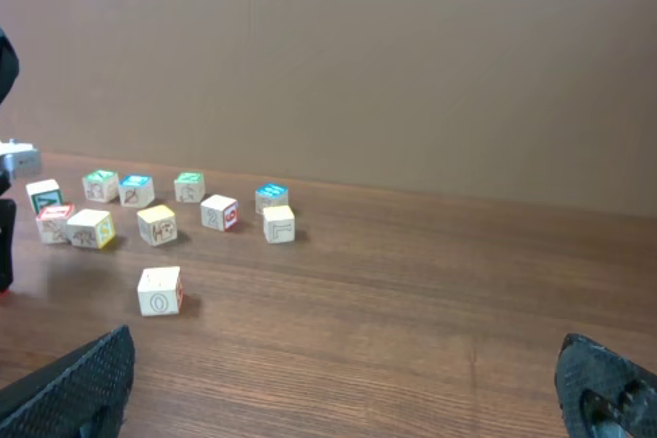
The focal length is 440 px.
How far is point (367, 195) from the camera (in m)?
0.611
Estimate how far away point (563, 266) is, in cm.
47.2
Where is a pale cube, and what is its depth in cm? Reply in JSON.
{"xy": [158, 288], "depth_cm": 35.9}
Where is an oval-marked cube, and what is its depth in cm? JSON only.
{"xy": [89, 229], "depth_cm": 44.6}
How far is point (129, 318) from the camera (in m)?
0.365
